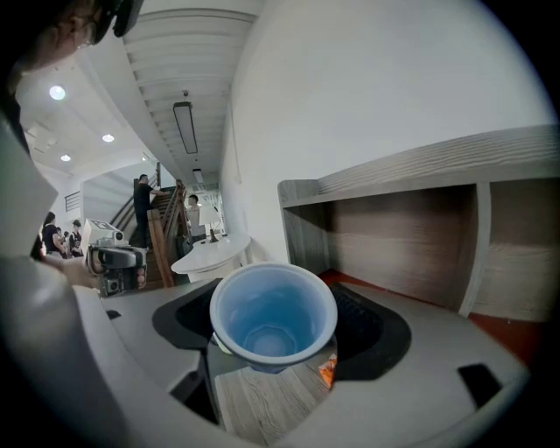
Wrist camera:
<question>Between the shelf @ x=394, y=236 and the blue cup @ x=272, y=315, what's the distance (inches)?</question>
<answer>9.9 inches</answer>
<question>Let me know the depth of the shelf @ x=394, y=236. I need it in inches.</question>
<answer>8.1 inches</answer>
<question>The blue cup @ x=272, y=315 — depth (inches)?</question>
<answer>4.1 inches</answer>
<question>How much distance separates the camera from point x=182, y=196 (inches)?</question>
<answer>136.4 inches</answer>
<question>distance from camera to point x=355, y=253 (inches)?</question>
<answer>11.5 inches</answer>
